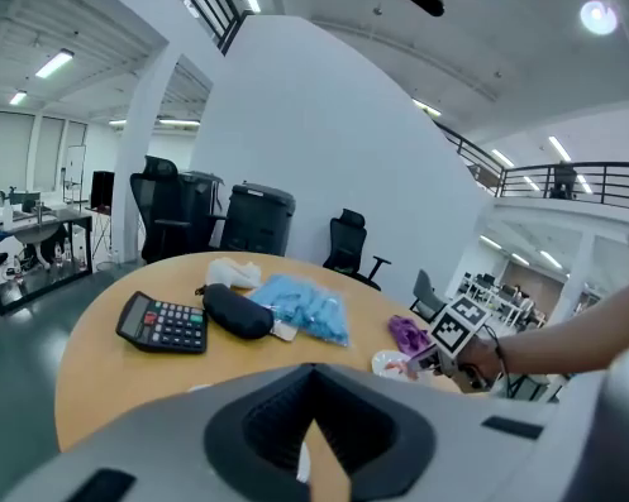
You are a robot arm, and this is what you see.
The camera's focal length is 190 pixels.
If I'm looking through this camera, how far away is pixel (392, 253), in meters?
2.361 meters
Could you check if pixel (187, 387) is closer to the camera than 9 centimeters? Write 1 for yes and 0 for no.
0
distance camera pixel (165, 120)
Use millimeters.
3202 millimeters
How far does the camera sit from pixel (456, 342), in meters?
0.240 meters
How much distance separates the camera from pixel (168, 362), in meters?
0.218 meters
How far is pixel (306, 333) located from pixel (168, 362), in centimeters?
27.3 centimeters
